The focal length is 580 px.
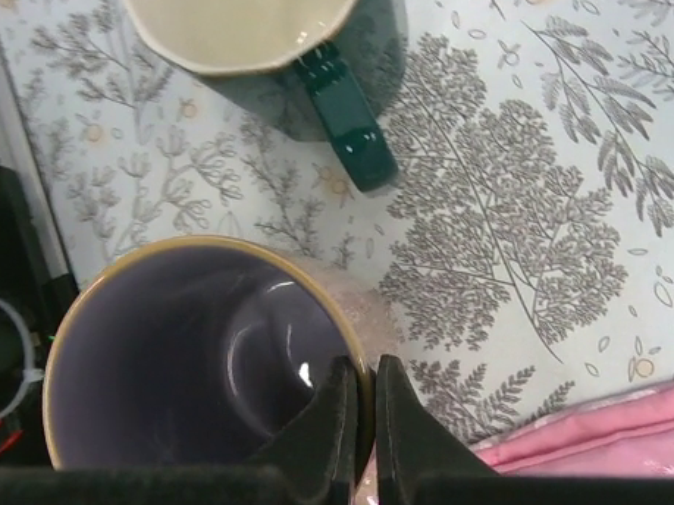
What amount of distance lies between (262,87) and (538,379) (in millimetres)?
165

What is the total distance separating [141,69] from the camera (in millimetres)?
310

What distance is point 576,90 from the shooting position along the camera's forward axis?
0.252 meters

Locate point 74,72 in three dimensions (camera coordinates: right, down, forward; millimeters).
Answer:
(-139, -95, 321)

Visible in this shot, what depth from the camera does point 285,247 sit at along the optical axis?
0.280 metres

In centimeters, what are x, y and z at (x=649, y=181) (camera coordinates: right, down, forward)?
(13.4, -3.1, 24.0)

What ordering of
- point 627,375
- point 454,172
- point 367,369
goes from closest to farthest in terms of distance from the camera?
1. point 367,369
2. point 627,375
3. point 454,172

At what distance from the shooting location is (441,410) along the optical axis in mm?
253

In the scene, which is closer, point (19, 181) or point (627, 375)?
point (627, 375)

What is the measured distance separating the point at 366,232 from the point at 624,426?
13.9 centimetres

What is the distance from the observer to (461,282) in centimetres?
25.7

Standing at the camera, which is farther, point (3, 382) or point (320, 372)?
point (3, 382)

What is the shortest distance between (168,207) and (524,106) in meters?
0.179

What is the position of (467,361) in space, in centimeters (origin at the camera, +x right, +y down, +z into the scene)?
(5.8, 4.9, 25.2)

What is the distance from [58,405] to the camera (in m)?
0.147

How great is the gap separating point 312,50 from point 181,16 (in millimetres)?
45

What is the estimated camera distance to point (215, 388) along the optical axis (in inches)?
7.72

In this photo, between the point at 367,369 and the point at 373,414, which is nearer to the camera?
the point at 373,414

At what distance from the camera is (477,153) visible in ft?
0.856

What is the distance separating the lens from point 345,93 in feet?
0.574

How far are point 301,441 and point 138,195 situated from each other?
9.54 inches

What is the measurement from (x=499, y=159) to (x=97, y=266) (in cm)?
20.8

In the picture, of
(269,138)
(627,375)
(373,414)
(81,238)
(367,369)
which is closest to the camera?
(373,414)
